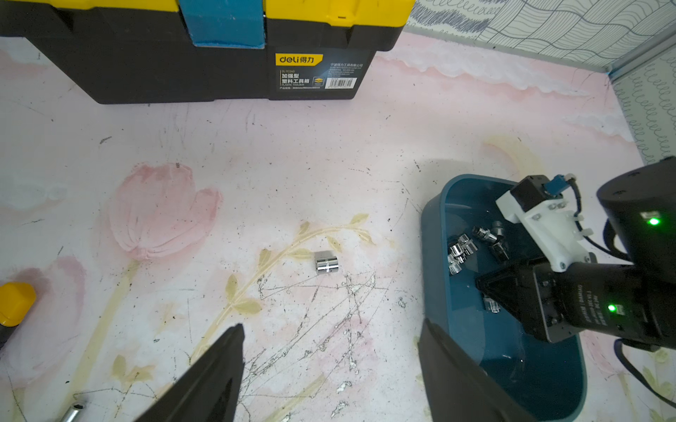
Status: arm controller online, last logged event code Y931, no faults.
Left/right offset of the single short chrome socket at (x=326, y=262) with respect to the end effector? left by 0.7 cm
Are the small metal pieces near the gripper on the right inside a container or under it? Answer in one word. Inside
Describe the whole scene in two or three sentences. A pale surface with a pink and yellow floral pattern holds a black and yellow toolbox at the top and a blue bin on the right. A black and white robot gripper with green lights reaches into the bin, where there are several shiny metal pieces. Another metal piece lies on the surface near the middle, and dark gripper fingers show at the bottom edge.
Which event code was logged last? The last logged event code was Y931.
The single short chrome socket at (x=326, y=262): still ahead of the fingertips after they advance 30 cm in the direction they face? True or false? false
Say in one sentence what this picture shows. A robot gripper reaches into a blue bin holding small shiny metal pieces, on a flower-patterned surface with a black and yellow toolbox at the back.
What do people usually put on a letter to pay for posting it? A postage stamp
